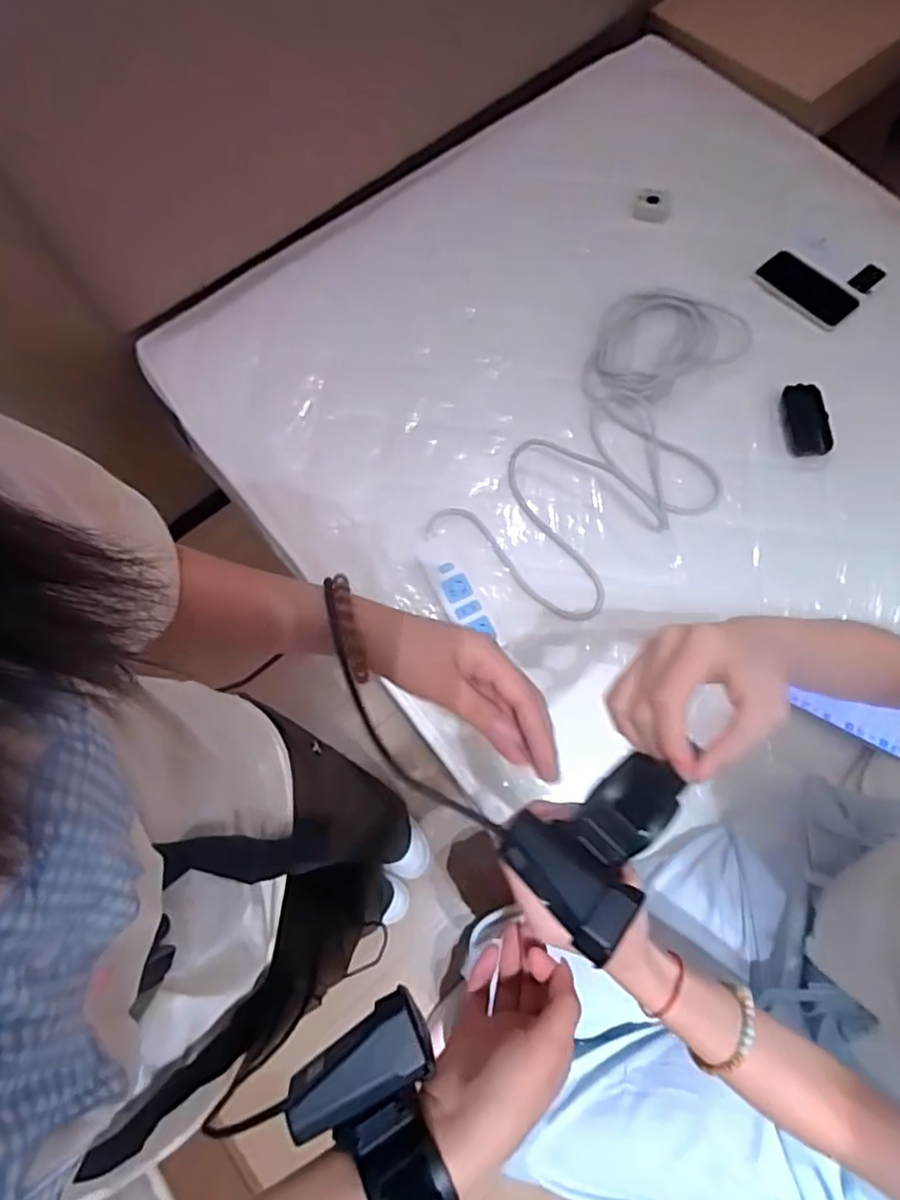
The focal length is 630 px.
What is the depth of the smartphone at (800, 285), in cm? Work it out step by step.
Opposite edges: (765, 262), (847, 318)
Actual size across the view ≈ 15.7 cm
Size in the image = √((847 - 765)² + (318 - 262)²) = 99 px
Distance = focal length · actual size / size in the image = 630 · 15.7 / 99 = 99.9 cm
